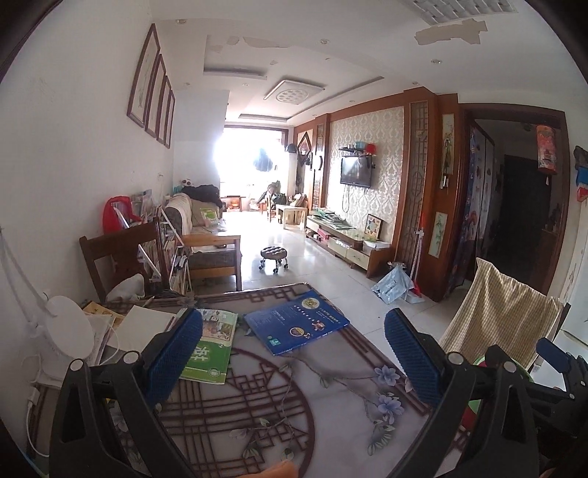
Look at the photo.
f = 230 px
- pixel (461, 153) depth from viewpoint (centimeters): 166
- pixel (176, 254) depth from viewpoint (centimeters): 162
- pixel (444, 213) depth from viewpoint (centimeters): 198
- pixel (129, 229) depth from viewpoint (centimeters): 78
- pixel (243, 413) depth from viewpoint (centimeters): 33
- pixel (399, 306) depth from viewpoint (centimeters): 206
